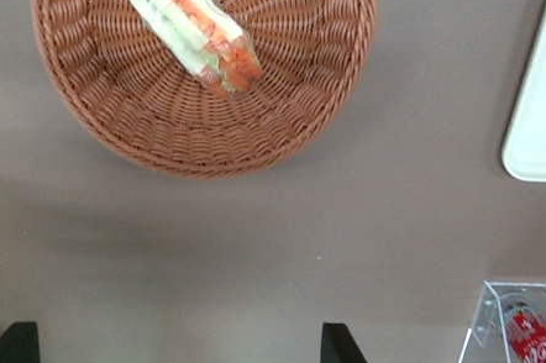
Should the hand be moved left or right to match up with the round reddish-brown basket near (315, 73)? Right.
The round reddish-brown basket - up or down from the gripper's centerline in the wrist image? Up.
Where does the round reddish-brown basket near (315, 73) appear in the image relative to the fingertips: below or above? Above.
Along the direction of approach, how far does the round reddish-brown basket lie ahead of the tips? About 31.7 centimetres.
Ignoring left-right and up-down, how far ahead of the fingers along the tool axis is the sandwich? About 22.2 centimetres.
